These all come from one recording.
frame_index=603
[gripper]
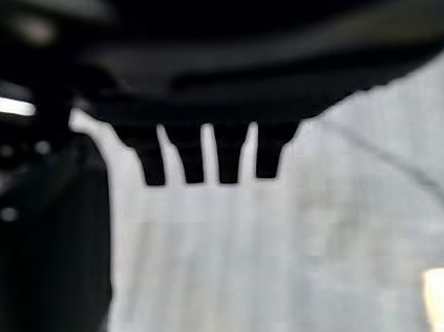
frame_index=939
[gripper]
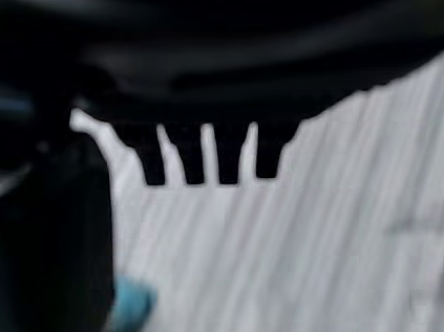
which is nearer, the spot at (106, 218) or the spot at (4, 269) spot at (4, 269)
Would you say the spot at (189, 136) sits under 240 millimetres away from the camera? yep
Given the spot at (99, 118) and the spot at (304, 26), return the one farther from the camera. spot at (99, 118)
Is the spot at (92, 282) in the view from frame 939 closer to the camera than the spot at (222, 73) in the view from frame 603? nope
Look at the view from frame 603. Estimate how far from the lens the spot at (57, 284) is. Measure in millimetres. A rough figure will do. 70
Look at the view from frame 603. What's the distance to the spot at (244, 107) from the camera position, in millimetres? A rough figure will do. 71
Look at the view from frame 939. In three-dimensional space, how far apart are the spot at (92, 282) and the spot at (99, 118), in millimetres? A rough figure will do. 41
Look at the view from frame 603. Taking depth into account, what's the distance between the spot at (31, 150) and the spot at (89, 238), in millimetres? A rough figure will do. 25
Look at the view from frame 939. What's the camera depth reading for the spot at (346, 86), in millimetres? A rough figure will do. 66
